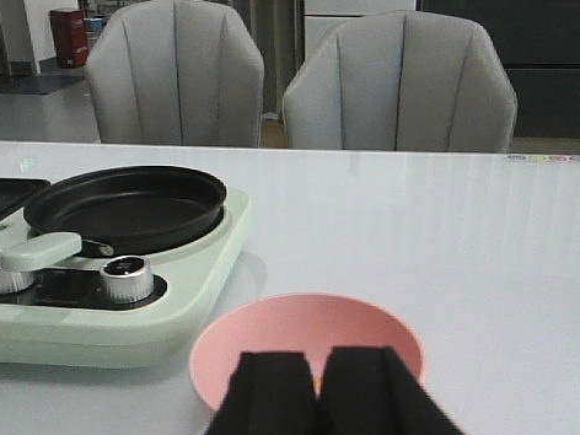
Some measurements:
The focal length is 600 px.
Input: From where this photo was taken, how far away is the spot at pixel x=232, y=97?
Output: It's about 1.753 meters away.
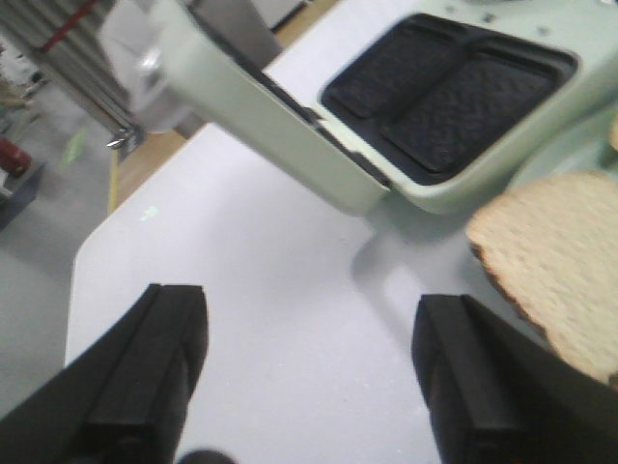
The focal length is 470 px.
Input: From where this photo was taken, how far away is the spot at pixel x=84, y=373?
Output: It's about 0.078 meters away.
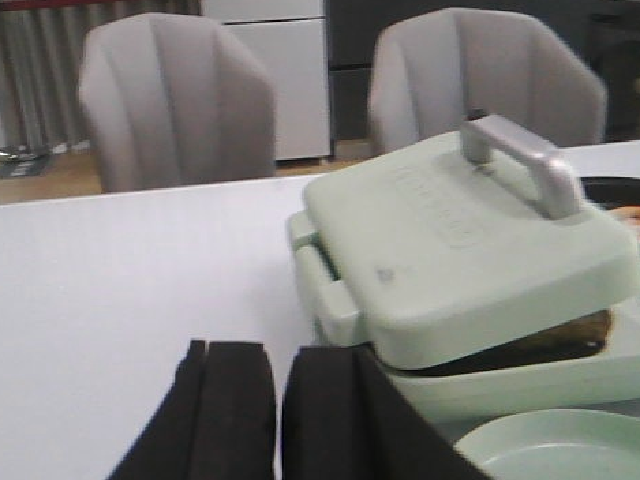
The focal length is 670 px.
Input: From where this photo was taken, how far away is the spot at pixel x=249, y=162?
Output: It's about 1.762 meters away.
